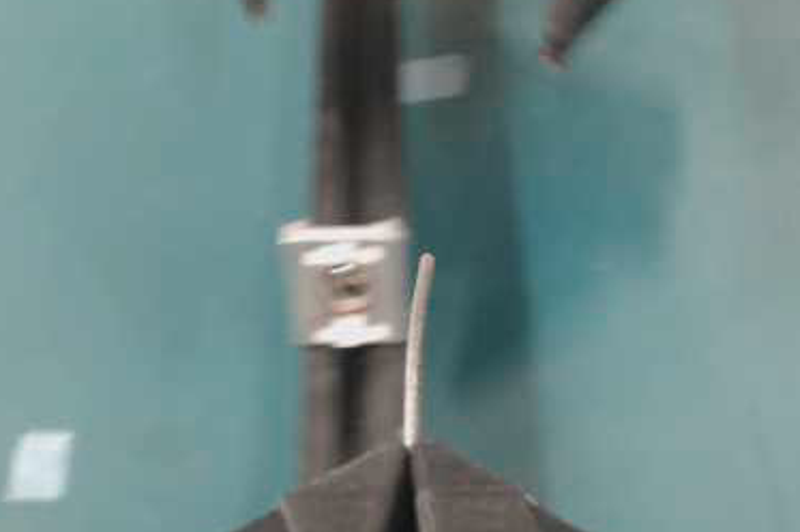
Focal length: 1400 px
> Ignore everything else; how wide is the fitting? Round it.
Maybe 2 centimeters.
> distance camera the fitting
Round it.
Roughly 25 centimeters from the viewpoint.
